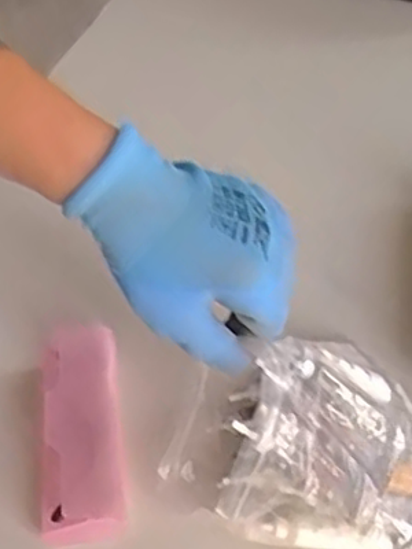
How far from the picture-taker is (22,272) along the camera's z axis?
679 mm

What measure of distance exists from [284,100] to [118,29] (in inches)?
12.06

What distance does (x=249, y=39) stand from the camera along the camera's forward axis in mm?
1130

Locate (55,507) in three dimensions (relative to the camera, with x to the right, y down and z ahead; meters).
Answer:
(-0.096, 0.148, 0.508)

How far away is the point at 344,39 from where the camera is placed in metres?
1.03

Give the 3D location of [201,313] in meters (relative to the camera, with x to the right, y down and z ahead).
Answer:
(-0.003, 0.021, 0.430)

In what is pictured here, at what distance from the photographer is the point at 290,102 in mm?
1108

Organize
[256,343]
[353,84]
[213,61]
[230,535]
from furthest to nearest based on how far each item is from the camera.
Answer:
[213,61], [353,84], [230,535], [256,343]

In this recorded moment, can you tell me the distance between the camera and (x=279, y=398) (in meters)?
0.46

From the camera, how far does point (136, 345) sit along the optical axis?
0.62 meters

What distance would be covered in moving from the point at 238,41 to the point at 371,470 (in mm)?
796

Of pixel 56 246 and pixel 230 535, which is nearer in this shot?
pixel 230 535

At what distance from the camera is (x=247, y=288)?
42.0cm

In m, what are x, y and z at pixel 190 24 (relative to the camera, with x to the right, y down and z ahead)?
(-0.024, -0.370, 1.175)

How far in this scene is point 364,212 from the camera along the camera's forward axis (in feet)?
2.50

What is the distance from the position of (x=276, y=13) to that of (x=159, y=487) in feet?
2.49

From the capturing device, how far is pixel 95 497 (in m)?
0.50

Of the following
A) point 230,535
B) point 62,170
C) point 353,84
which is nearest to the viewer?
point 62,170

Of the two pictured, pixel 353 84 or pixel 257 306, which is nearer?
pixel 257 306

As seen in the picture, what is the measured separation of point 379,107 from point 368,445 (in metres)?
0.62

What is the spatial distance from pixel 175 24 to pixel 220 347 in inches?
33.41

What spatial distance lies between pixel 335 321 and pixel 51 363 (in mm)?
223

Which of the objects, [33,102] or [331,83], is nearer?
[33,102]
